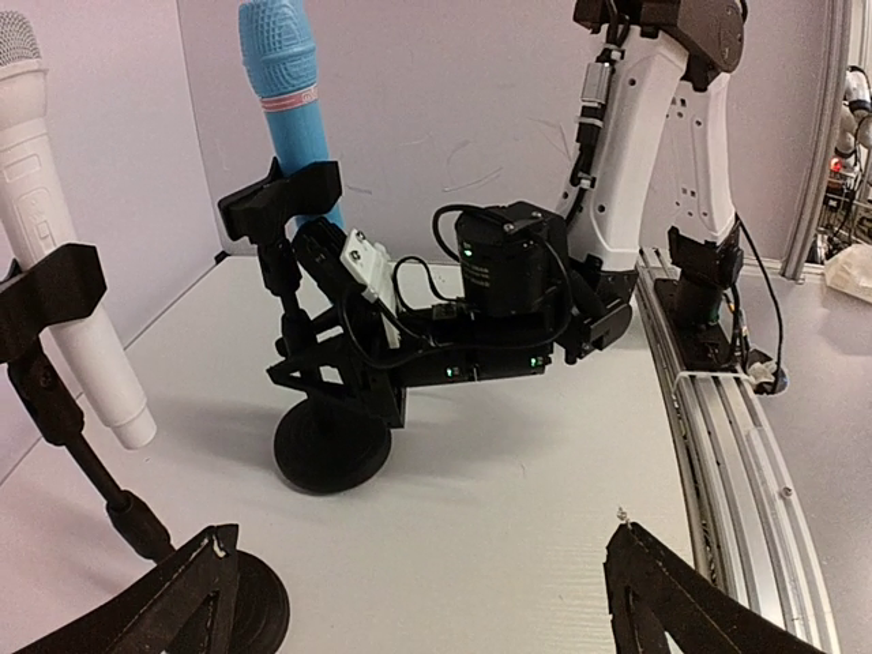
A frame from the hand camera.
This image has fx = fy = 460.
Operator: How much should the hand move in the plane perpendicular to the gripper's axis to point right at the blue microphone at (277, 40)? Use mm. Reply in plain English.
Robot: That's 86 mm to the left and 138 mm up.
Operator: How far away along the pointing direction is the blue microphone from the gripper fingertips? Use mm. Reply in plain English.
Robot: Roughly 216 mm.
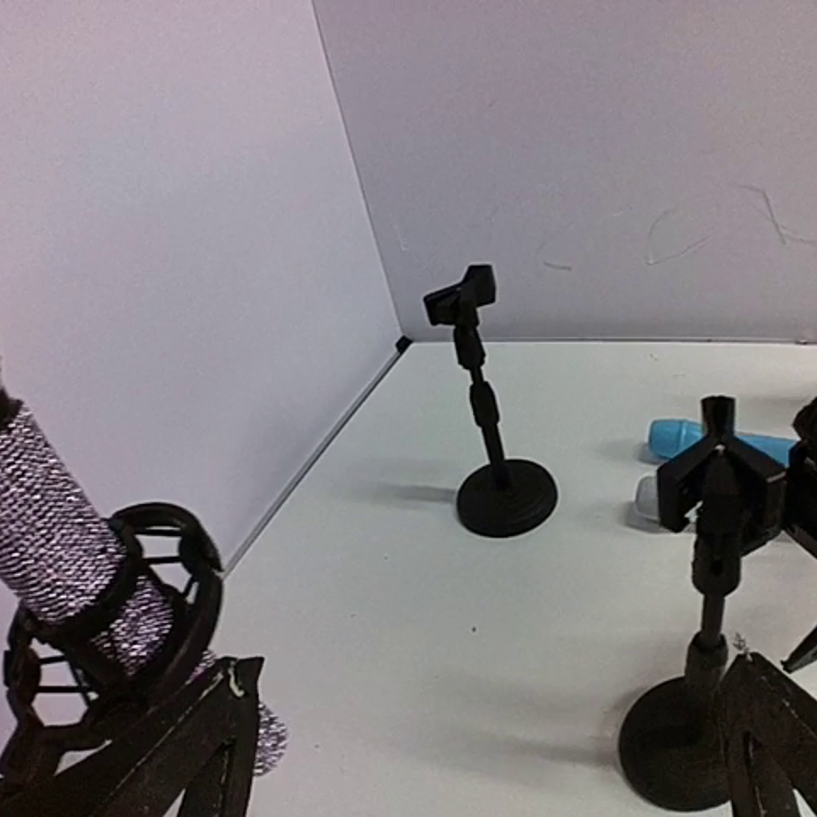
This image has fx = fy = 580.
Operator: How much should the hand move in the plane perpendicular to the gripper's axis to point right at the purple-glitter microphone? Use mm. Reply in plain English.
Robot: That's 126 mm to the left and 3 mm up.
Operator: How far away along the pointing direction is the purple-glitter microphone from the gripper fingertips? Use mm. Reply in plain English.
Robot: Roughly 34 mm.
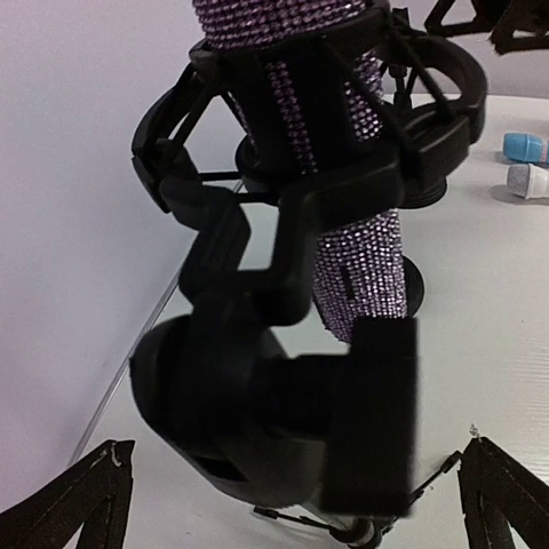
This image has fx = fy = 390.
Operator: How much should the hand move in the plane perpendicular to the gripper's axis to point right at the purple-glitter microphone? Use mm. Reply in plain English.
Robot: That's 21 mm to the right and 31 mm up.
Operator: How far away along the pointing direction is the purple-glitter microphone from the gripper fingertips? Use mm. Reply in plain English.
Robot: Roughly 53 mm.
